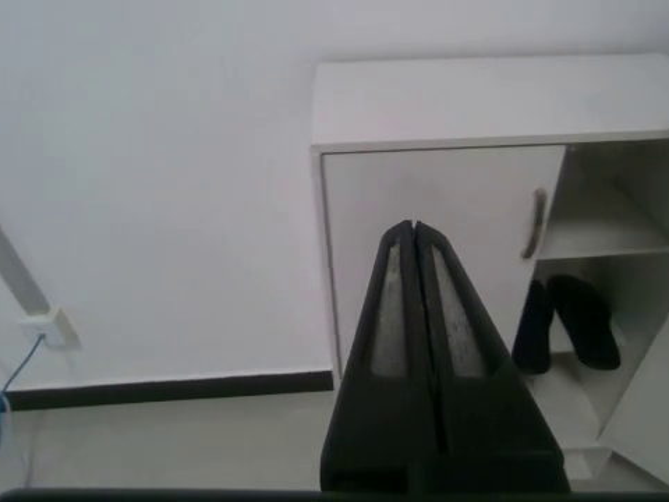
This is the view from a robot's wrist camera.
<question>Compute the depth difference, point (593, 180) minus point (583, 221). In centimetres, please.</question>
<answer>10.9</answer>
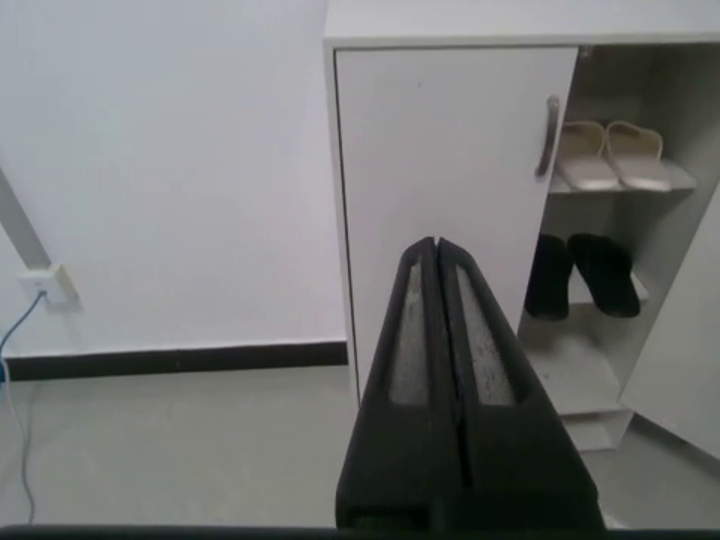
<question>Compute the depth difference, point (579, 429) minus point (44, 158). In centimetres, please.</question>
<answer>13.0</answer>
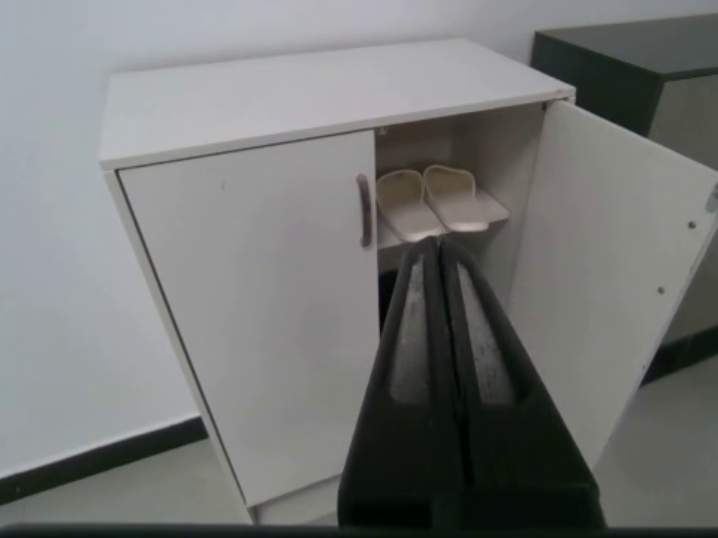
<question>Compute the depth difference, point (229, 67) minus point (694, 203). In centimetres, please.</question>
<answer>19.0</answer>
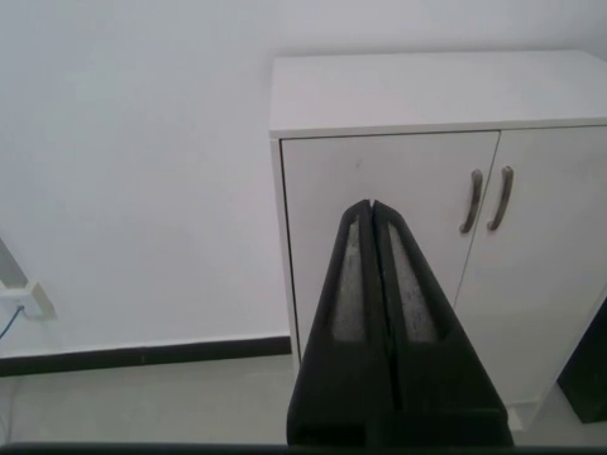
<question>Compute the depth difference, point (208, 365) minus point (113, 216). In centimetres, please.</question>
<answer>27.2</answer>
